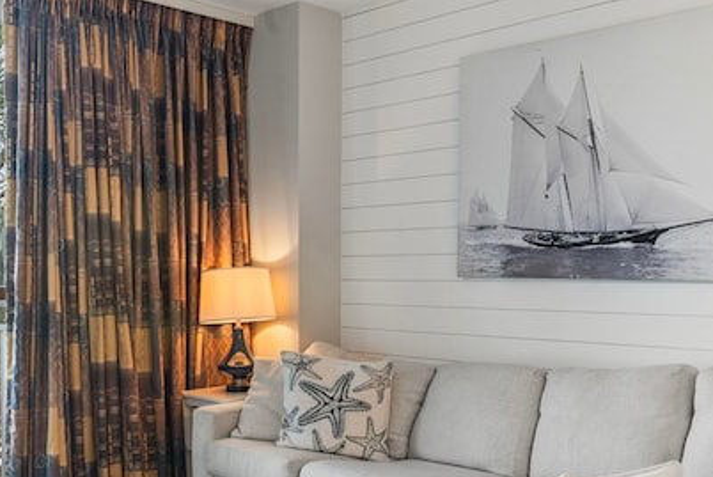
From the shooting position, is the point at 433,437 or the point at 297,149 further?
the point at 297,149

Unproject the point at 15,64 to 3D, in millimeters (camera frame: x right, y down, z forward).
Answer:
(-1520, -772, 4127)

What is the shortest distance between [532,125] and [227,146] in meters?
1.79

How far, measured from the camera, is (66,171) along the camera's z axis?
4.24 m

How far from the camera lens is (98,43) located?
14.4ft

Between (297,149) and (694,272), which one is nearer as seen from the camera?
(694,272)

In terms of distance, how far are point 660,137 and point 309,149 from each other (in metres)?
1.90

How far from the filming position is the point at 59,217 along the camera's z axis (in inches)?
165

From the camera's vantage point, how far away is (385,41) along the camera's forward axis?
459 centimetres

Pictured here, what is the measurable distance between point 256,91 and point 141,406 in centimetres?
177

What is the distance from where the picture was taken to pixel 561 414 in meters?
3.33

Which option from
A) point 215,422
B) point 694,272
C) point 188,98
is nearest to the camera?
point 694,272

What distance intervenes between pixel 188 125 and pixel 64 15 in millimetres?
791

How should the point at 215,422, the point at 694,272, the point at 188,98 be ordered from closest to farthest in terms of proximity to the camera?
1. the point at 694,272
2. the point at 215,422
3. the point at 188,98

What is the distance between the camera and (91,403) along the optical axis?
426 centimetres

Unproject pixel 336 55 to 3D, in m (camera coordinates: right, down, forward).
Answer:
(-0.10, -0.97, 4.80)

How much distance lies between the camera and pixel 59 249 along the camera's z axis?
4190 millimetres

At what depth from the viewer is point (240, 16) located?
4.88 m

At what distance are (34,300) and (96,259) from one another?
35cm

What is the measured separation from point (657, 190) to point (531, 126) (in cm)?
67

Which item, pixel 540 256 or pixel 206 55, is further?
pixel 206 55

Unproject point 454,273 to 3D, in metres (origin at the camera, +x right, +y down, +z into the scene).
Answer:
(0.47, 0.17, 4.20)

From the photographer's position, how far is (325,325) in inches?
184
